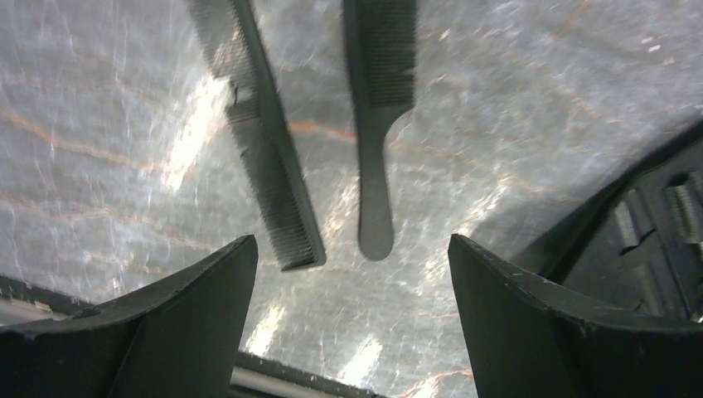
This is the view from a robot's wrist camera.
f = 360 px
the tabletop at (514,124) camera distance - 20 centimeters
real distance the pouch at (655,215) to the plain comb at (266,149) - 25 centimeters
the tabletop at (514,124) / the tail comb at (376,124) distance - 8 centimeters
